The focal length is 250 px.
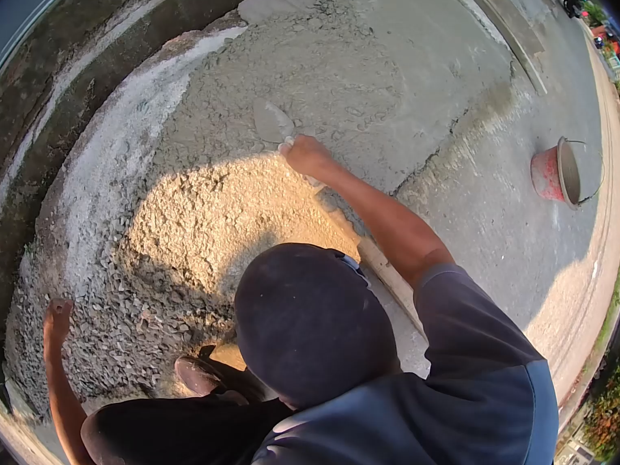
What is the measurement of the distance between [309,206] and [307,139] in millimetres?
176

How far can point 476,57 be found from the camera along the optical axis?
2.082 feet

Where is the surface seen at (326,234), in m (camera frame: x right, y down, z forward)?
(0.038, 0.005, 0.594)

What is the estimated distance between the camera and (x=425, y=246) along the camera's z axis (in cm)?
34.8

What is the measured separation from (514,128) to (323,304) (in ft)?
3.433

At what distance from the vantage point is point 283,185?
57.6 centimetres

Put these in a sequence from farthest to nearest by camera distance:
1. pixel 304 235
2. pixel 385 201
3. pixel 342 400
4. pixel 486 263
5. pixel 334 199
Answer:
pixel 486 263
pixel 304 235
pixel 334 199
pixel 385 201
pixel 342 400

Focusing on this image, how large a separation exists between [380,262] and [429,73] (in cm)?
61.9

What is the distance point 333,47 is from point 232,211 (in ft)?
1.775

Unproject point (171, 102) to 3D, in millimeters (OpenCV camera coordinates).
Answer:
(-391, -378, 561)

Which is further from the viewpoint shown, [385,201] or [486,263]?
[486,263]

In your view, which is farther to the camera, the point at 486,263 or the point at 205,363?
the point at 486,263

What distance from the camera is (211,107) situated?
53.8cm

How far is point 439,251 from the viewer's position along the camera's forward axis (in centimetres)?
34.8

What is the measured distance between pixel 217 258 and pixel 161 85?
547mm

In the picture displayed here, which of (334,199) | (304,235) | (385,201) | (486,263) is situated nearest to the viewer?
(385,201)

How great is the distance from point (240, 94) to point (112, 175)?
1.445 feet

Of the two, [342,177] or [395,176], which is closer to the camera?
[342,177]

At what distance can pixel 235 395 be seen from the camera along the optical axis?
48.4 centimetres

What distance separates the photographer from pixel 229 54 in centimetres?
53.9

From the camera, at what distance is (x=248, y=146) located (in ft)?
1.806

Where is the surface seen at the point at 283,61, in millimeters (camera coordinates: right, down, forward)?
(-67, -460, 551)

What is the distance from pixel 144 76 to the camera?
53.3 cm
